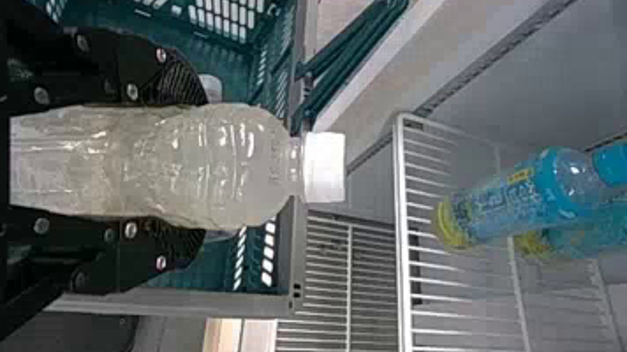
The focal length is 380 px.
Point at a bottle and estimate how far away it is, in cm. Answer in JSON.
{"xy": [550, 190], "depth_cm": 31.8}
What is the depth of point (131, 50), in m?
0.137
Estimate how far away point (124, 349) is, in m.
0.906
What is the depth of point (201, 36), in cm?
41.4
